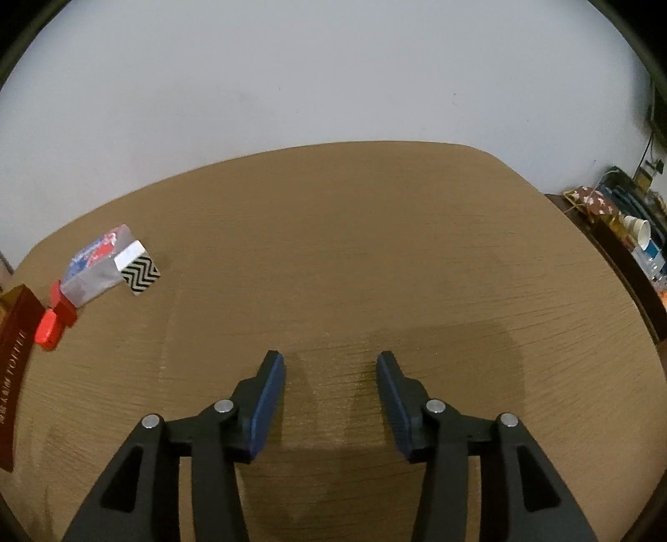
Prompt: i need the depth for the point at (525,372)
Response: Estimated at 11.0 centimetres.

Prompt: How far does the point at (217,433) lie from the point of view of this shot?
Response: The camera is 6.2 centimetres from the point at (217,433).

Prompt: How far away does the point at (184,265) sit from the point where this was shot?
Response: Around 19.9 centimetres.

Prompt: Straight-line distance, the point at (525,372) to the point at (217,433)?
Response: roughly 15.3 centimetres

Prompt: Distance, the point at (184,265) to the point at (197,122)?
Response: It's about 32.2 centimetres.

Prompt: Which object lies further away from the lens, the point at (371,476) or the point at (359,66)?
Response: It would be the point at (359,66).

